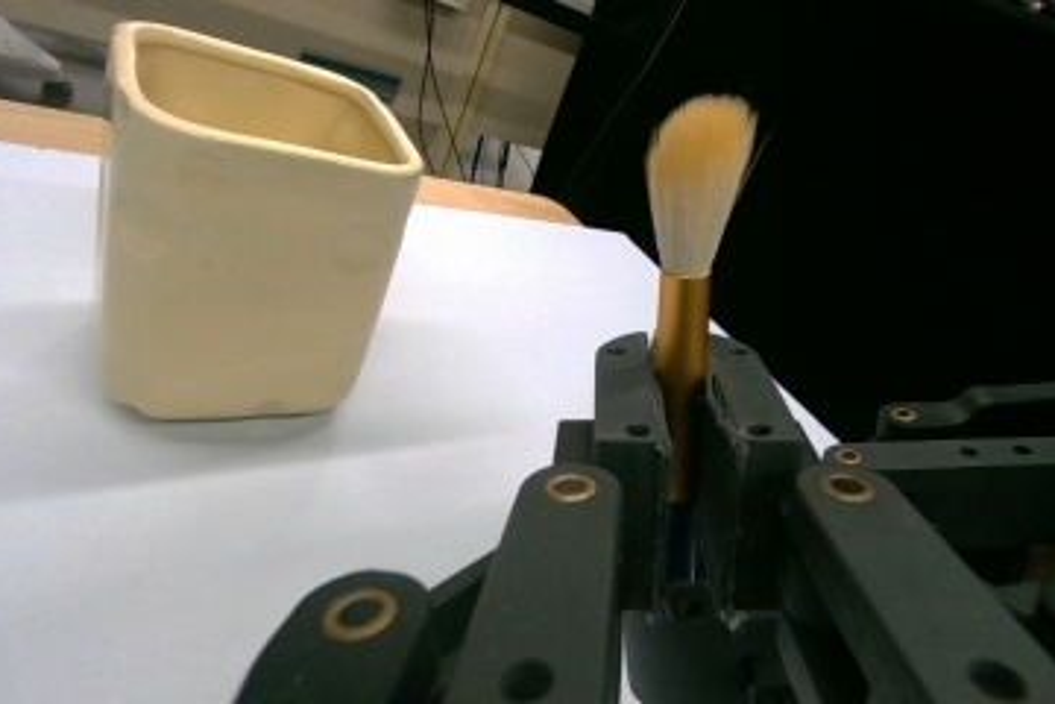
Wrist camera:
**Question:** Suppose a fan blew on the cream square cup from the side that faces the centre of the picture. Which way would it get pushed, right or left?
**Answer:** Left

**Question:** If the cream square cup were pushed to the right in the image, would it end up nearer the photo's centre?
**Answer:** Yes

